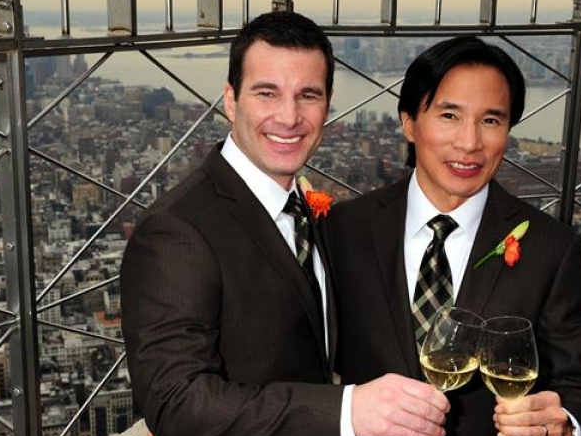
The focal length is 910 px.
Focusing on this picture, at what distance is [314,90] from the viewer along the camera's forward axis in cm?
149

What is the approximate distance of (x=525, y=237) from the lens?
158cm

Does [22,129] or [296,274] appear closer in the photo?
[296,274]

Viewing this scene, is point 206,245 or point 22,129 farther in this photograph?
point 22,129

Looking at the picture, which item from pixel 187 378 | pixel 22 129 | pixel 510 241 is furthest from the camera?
pixel 22 129

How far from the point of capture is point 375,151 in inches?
117

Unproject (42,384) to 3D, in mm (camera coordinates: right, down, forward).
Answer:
(-604, 405, 2180)

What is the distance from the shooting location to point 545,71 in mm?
3260

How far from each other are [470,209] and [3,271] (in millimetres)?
1038

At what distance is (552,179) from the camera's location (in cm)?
335

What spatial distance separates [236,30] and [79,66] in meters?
0.63

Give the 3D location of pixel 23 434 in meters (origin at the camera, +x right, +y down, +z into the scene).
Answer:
(-0.63, 0.51, 2.12)

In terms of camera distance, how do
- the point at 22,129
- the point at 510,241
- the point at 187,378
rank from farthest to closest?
the point at 22,129 → the point at 510,241 → the point at 187,378

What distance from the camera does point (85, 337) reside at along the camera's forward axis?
2.39 metres

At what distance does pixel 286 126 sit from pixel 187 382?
0.44 meters

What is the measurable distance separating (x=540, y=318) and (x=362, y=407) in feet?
1.53

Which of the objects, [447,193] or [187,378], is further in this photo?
[447,193]

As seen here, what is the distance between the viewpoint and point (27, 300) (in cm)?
201

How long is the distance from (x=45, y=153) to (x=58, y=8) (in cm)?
32

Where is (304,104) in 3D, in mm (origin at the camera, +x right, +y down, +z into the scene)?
(22, -183, 1477)

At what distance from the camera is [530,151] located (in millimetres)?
3380

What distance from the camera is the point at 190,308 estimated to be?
129 centimetres

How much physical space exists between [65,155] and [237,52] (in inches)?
31.4
